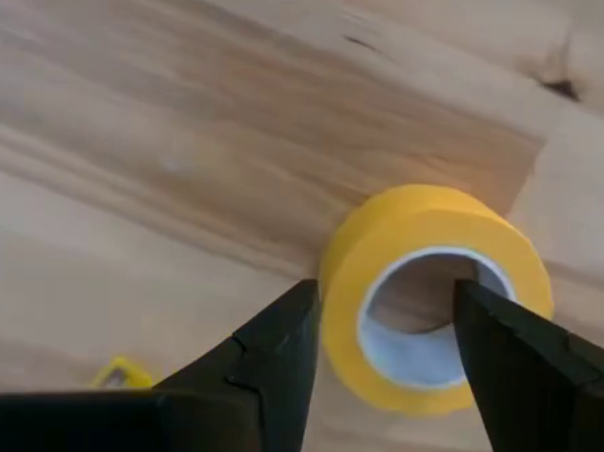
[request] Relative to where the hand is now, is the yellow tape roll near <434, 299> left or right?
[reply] right
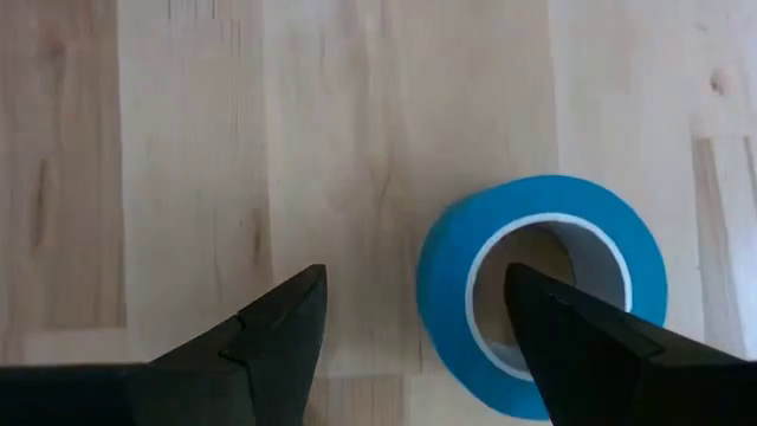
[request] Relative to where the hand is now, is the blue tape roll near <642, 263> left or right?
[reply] right
